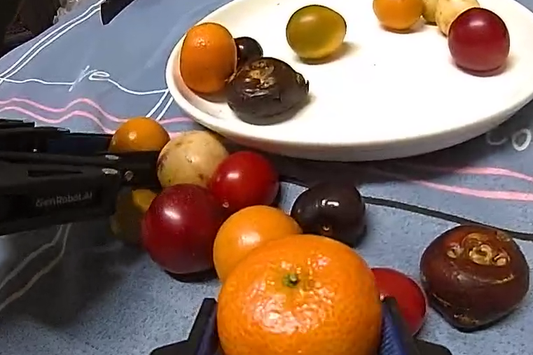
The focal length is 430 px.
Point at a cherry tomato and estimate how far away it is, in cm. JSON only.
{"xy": [391, 281], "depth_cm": 14.3}
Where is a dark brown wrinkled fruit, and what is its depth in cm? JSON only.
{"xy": [473, 269], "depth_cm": 14.2}
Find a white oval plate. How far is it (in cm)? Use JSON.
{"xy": [391, 95], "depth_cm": 25.2}
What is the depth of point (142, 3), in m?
0.498
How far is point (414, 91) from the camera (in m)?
0.252
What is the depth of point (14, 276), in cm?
20.1
